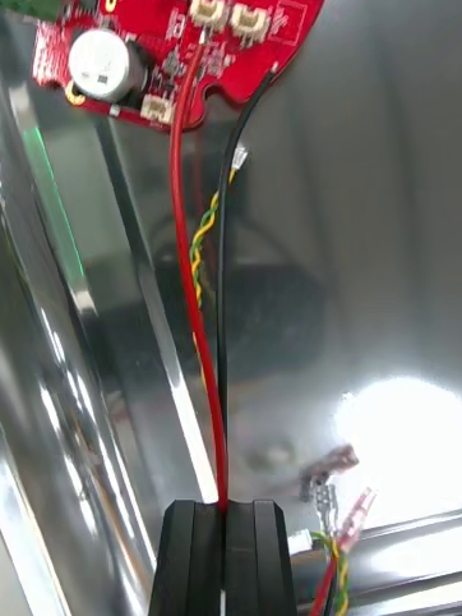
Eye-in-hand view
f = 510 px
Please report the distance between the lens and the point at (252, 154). About 5.7 inches.
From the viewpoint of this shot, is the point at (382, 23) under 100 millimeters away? No.
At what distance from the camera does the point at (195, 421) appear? About 6.6 inches.
